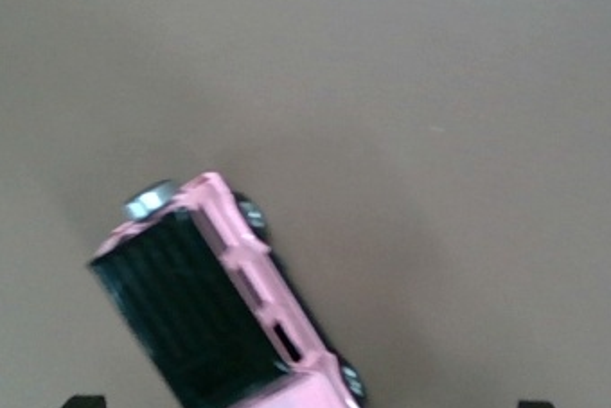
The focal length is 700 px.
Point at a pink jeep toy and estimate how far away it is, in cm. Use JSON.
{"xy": [198, 284], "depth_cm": 24.0}
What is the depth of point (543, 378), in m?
0.292
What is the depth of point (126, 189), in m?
0.292
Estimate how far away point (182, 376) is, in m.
0.245
